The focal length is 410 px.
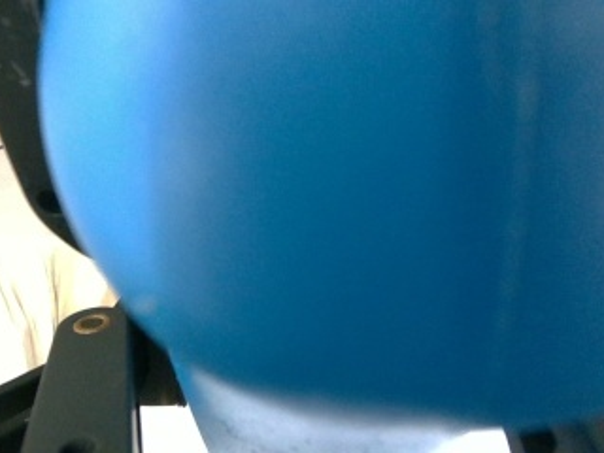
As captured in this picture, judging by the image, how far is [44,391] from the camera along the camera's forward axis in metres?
0.06

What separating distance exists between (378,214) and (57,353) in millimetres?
58

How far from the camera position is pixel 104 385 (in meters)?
0.06

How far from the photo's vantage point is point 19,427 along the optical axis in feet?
0.21

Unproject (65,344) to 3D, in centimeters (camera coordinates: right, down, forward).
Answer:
(-4.2, 2.1, 6.9)

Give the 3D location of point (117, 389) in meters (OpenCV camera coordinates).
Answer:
(-0.028, 0.025, 0.060)

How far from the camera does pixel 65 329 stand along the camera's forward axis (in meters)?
0.07

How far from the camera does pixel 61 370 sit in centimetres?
6.3

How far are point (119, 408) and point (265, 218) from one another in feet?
0.11

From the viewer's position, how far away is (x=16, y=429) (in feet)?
0.21

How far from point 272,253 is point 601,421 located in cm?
5.0

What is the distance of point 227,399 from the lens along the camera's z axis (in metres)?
0.07

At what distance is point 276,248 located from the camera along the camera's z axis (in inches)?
2.20

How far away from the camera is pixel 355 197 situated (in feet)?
0.17

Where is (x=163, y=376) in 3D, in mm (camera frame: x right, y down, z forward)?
(-28, 30, 80)
